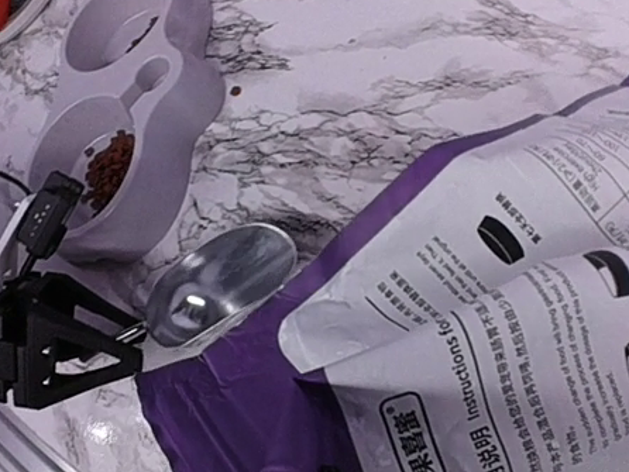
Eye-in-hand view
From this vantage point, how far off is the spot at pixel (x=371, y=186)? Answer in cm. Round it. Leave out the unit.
34
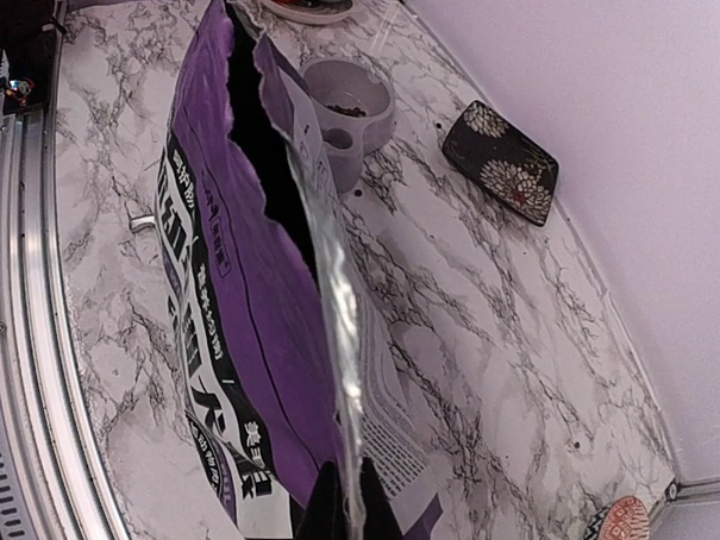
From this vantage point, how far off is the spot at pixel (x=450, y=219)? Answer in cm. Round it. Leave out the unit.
53
